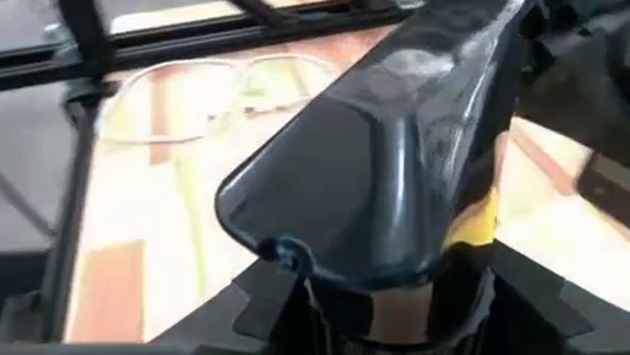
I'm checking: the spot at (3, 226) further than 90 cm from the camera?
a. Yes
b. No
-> a. Yes
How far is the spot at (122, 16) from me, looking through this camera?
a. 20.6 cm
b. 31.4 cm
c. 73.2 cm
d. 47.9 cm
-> c. 73.2 cm
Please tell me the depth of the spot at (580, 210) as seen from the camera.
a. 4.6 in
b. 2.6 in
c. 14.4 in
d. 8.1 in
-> c. 14.4 in
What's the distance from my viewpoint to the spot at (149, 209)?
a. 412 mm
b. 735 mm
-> a. 412 mm
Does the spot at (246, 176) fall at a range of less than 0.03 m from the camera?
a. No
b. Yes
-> a. No
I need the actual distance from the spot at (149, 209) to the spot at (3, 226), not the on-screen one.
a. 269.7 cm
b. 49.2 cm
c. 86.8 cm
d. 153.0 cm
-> d. 153.0 cm
